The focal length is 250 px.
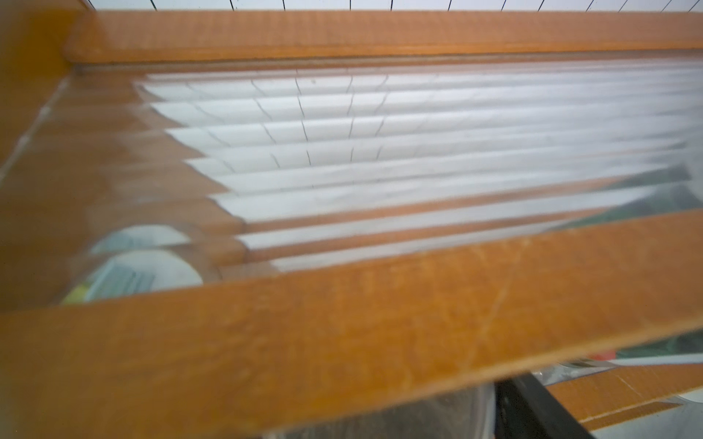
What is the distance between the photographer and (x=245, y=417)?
0.067m

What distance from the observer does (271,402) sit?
0.077 m

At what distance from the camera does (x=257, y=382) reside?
97 mm

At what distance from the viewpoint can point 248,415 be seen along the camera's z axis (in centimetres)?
6.8

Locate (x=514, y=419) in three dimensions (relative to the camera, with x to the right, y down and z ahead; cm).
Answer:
(4.4, 5.3, 6.9)

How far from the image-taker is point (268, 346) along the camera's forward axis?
77 millimetres

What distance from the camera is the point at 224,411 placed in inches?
3.01

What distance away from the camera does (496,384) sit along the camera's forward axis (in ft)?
0.247

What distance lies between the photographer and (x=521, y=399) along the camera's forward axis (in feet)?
0.220

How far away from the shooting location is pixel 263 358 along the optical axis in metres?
0.076
